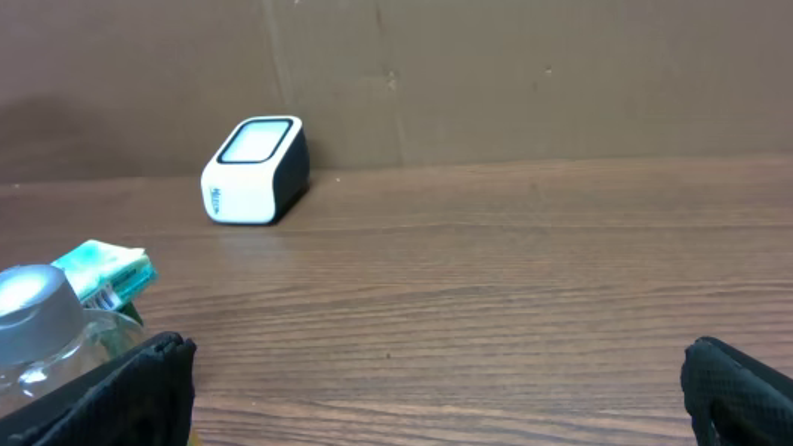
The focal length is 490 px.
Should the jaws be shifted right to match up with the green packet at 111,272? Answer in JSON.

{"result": false}

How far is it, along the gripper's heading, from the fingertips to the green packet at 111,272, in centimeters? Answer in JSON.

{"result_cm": 16.1}

